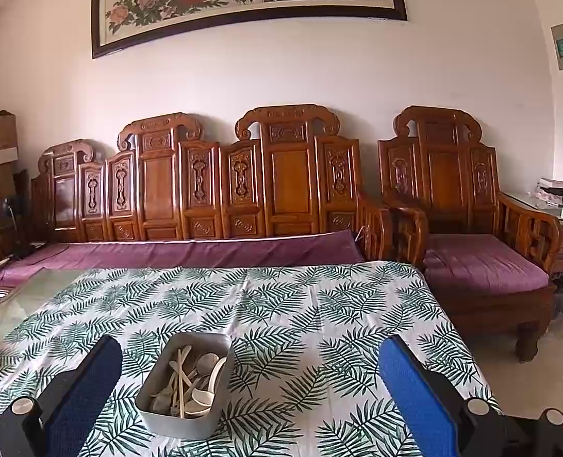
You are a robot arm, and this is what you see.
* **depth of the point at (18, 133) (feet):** 5
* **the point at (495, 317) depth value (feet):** 3
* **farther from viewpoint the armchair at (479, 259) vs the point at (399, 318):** armchair at (479, 259)
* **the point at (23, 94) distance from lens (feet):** 5
